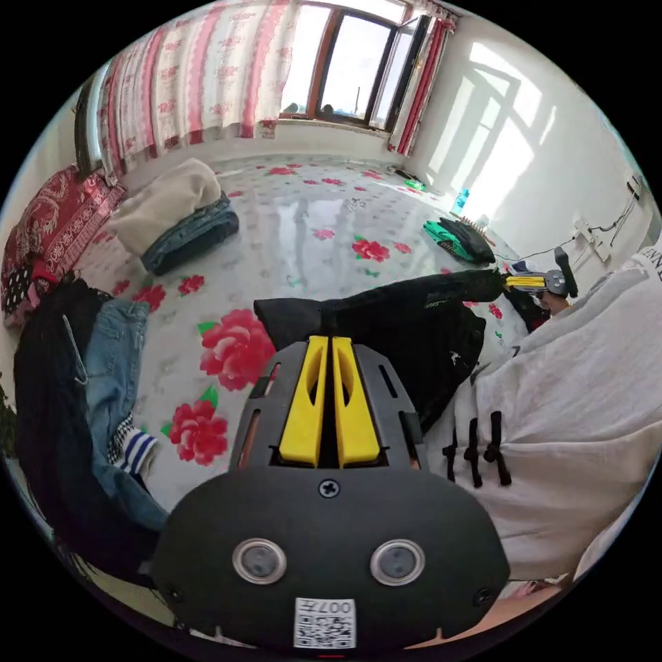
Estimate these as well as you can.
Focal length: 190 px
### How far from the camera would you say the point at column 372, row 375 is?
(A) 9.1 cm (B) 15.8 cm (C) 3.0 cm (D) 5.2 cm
A

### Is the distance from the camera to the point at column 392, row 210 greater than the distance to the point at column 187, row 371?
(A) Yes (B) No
A

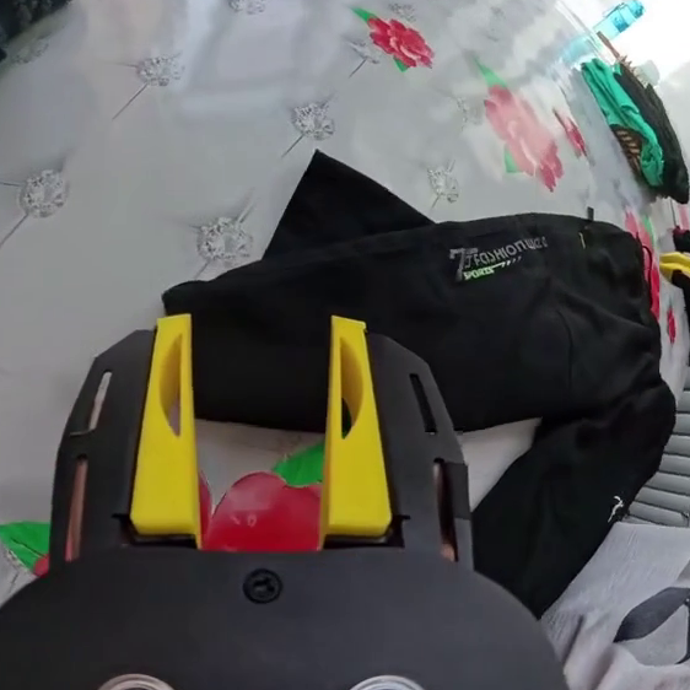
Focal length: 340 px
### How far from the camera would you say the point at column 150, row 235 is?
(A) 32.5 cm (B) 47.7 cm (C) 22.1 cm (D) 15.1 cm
D

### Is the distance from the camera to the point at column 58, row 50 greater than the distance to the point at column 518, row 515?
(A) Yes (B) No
B

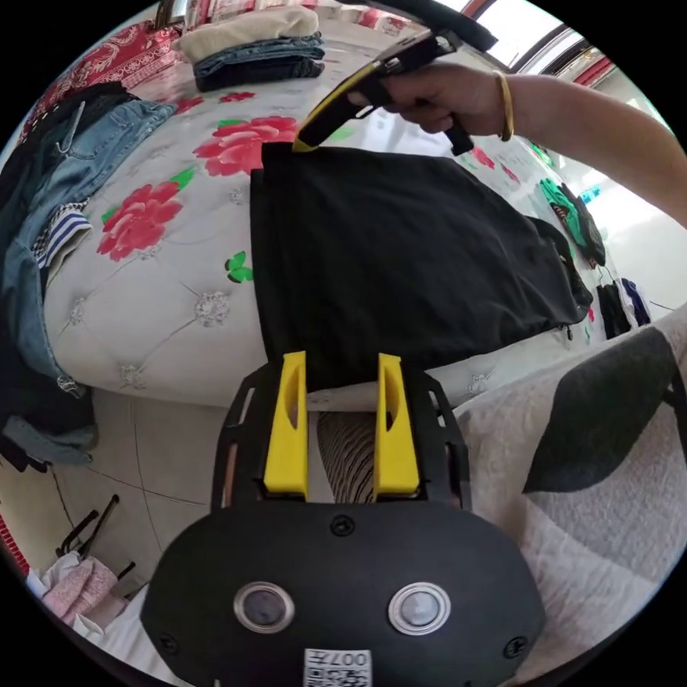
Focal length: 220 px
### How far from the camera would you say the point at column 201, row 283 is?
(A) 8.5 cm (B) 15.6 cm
B

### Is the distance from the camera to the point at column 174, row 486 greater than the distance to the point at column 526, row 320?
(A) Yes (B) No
A

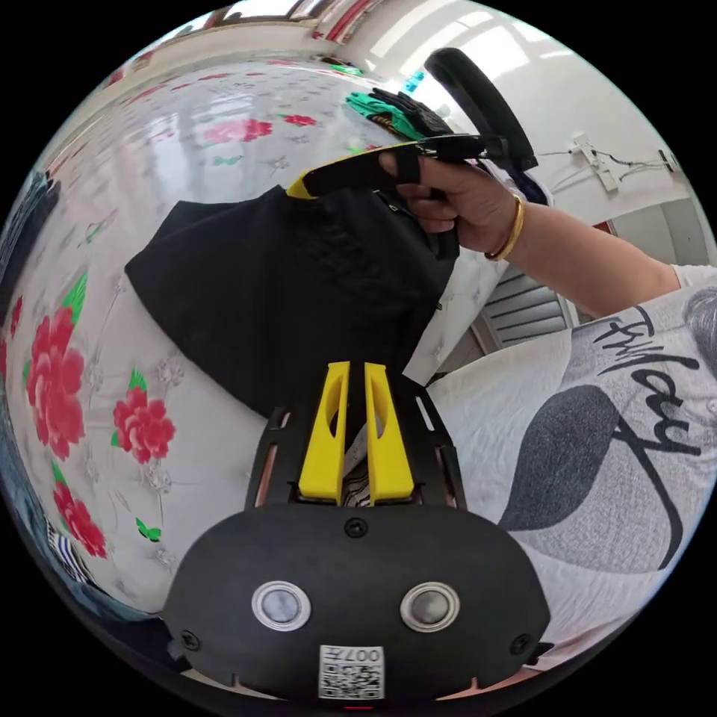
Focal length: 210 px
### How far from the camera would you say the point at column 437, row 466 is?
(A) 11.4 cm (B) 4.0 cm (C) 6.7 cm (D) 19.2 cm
C

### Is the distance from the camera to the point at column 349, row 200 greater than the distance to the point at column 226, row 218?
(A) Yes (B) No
A

